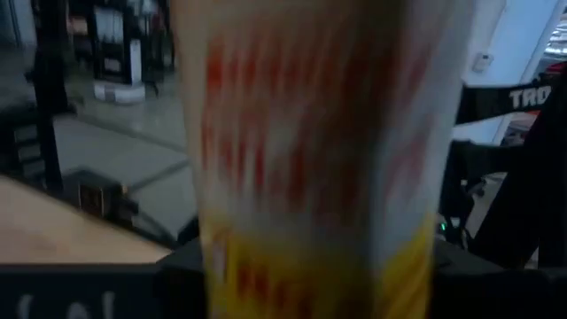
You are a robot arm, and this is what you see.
How far would I have to move to get from the surface at (129, 65) to the surface at (133, 54) in a straight line (cm)?
14 cm
Tell me which of the surface at (133, 54) and the surface at (69, 218) is more distant from the lens.
the surface at (133, 54)
So how far away from us is the surface at (122, 29) in this picture (cm)?
329 cm
In terms of distance from the camera, does the surface at (129, 65) exceed the surface at (157, 203)? Answer yes or no.
yes
Please tell me the depth of the surface at (132, 214) as seen from the camera. Report lengths in cm.
37 cm
Tell me the distance from the camera to the surface at (143, 72). Report lengths in cm.
373 cm
